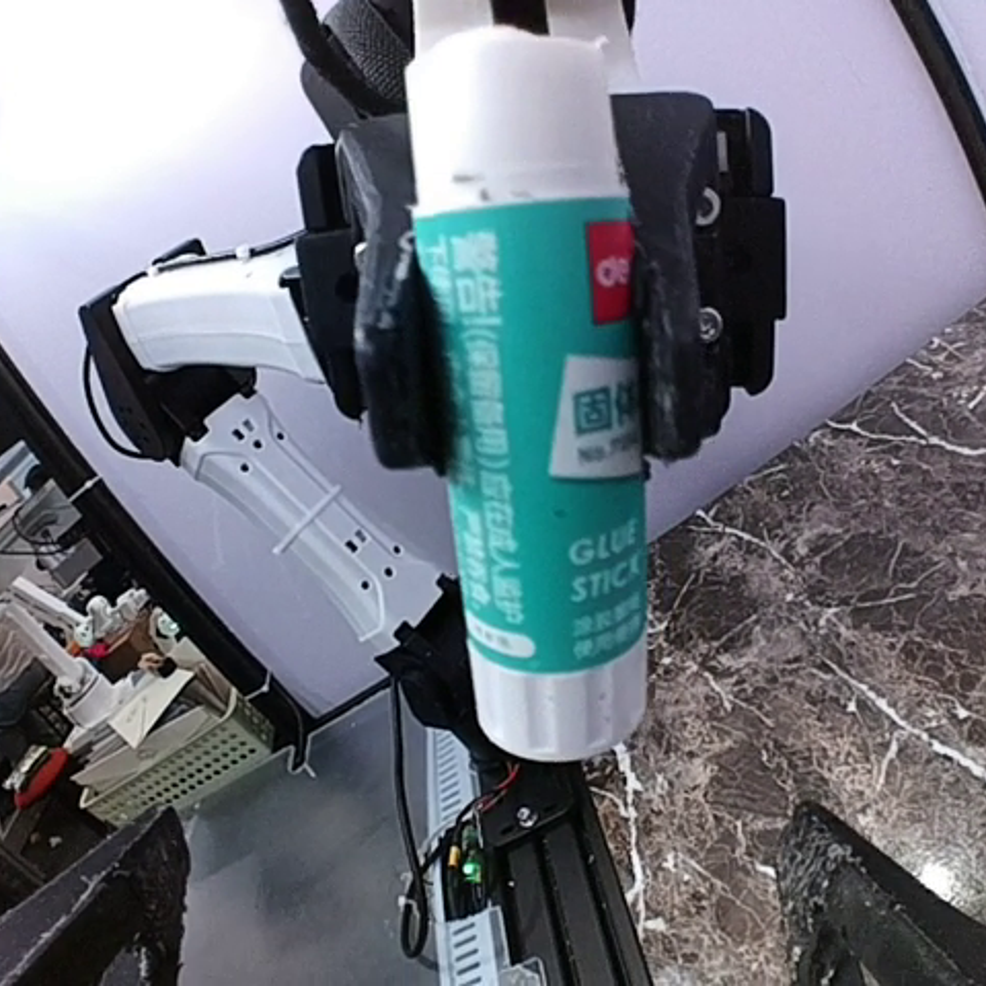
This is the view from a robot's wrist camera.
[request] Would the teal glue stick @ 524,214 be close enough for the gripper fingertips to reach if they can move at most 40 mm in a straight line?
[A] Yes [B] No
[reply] B
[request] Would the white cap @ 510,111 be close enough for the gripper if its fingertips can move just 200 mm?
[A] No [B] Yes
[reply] B
